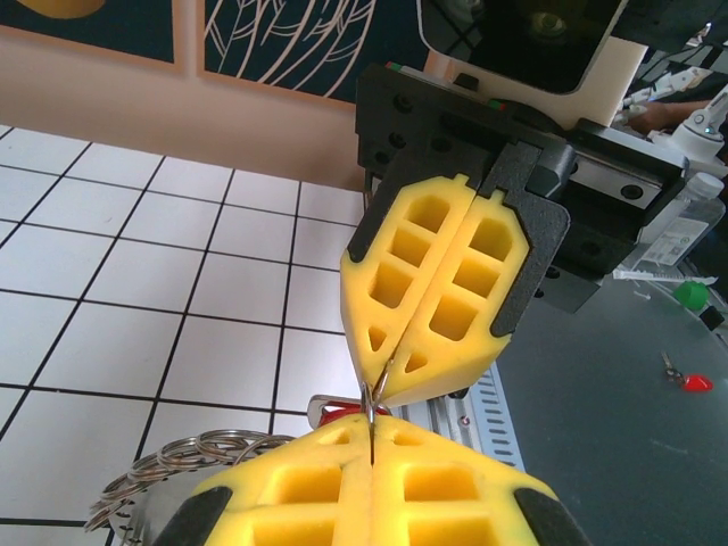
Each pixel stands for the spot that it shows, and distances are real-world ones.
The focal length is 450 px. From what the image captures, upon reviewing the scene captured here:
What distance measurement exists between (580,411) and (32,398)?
0.523 meters

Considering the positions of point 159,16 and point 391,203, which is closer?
point 391,203

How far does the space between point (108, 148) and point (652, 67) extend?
78.5cm

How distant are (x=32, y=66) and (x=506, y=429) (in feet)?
2.556

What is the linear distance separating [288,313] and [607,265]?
1.241 ft

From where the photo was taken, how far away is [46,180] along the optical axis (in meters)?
0.555

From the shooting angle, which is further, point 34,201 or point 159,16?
point 159,16

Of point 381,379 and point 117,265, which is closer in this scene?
point 381,379

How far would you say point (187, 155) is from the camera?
71.8cm

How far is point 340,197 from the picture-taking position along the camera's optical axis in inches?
27.00

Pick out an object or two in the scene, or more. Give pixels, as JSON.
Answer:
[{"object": "keyring", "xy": [170, 470]}, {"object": "keys", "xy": [338, 410]}]

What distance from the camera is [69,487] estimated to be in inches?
12.69

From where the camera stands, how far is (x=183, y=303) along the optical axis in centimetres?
46.9

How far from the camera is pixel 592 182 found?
0.143 metres

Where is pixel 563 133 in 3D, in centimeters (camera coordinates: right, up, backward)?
(6.5, 4.6, -14.4)

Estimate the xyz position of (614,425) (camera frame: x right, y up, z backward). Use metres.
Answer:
(0.274, -0.163, -0.482)

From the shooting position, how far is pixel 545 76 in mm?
115

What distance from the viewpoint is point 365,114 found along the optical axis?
153 mm
